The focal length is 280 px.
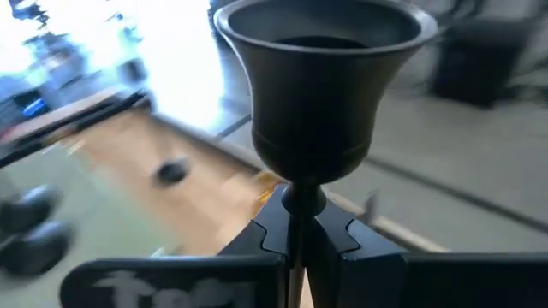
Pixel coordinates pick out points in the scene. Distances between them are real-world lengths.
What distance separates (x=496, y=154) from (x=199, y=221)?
2104mm

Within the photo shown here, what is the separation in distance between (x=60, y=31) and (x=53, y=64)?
0.389 metres

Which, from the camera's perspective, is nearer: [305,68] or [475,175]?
[305,68]

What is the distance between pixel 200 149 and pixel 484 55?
2.491 meters

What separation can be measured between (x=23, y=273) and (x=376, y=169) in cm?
177.0

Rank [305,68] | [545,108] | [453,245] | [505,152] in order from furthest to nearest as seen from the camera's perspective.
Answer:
1. [545,108]
2. [505,152]
3. [453,245]
4. [305,68]

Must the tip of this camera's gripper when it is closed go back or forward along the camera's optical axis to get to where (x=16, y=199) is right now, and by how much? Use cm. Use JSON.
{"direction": "forward", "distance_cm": 21.3}

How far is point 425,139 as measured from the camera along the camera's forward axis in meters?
1.990

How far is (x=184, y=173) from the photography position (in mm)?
569

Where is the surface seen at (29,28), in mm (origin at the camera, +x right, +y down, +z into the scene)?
(-2350, -1197, 2681)

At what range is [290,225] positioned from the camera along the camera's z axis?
2.92 inches

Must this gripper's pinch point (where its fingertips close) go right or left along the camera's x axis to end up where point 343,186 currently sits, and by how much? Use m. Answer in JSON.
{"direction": "right", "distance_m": 0.422}

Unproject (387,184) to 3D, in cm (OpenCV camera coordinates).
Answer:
(69.7, 19.4, 168.4)

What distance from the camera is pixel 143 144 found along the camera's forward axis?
0.661m

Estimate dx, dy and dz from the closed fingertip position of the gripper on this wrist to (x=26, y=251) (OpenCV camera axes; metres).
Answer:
(-0.250, 0.079, 0.161)

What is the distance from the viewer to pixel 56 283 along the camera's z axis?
0.261m

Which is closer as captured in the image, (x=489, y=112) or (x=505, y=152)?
(x=505, y=152)

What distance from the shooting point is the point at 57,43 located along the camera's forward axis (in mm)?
2904

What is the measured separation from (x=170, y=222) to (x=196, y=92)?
2.428m

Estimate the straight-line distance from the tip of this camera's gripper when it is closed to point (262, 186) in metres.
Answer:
0.428

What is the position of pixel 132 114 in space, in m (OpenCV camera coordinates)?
(-0.389, -0.106, 0.773)

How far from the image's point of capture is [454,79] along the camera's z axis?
235.9 cm

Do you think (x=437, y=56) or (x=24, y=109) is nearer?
(x=24, y=109)

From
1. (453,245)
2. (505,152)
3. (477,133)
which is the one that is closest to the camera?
(453,245)

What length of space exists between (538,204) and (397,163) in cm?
73.4

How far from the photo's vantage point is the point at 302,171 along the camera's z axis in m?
0.075

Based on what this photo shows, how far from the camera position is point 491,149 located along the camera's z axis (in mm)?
1870
